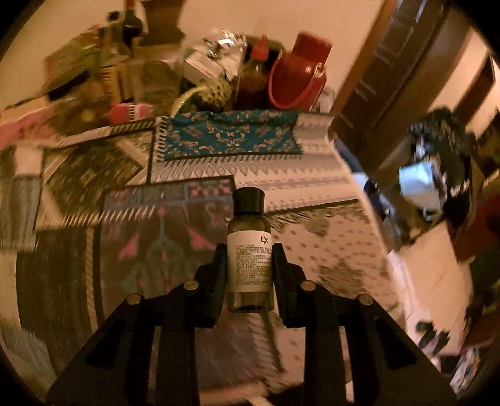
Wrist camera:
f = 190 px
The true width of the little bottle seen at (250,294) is 1 in.
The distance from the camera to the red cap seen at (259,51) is 10 in.
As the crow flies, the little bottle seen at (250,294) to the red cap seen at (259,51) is 14 in.
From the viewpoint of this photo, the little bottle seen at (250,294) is 4 in away.
